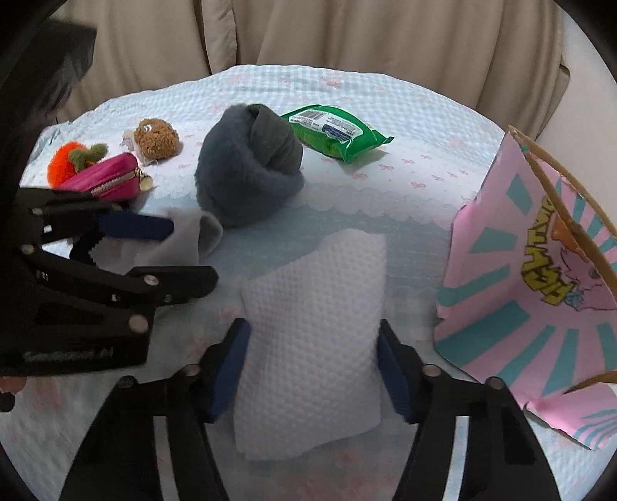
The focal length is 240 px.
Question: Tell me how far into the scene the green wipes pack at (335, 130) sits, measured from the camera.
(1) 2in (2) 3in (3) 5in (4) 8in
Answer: (4) 8in

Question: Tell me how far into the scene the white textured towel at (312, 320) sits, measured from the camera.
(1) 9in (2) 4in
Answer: (2) 4in

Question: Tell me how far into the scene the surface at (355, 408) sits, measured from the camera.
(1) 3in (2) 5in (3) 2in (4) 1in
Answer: (1) 3in

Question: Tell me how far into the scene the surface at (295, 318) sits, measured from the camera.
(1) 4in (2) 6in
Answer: (1) 4in

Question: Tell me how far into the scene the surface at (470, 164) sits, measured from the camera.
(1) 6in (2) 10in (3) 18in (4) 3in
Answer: (2) 10in

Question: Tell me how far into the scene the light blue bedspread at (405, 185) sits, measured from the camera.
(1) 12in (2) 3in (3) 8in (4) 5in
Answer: (3) 8in

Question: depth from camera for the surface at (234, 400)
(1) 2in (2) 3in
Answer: (2) 3in

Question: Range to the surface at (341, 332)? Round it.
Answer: 4in

